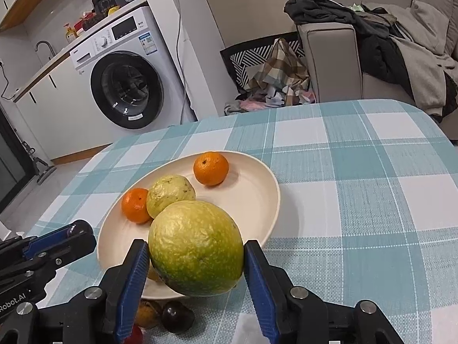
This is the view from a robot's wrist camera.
- Would a ruler show the green guava at column 195, row 243 as wider than 3.9 inches? Yes or no?
= no
- What's the z-distance of the green guava at column 195, row 243 from the camera? Give it in inches. A rough figure will do. Just the number.
= 4
- What's the z-distance of the dark fruit at column 178, row 318 from the camera? Give it in inches. A rough figure will do. Just the number.
= 6
- How far is the dark fruit at column 178, row 318 to the green guava at column 195, row 243? Give it in inches. A rough figure will do. Just the number.
= 3
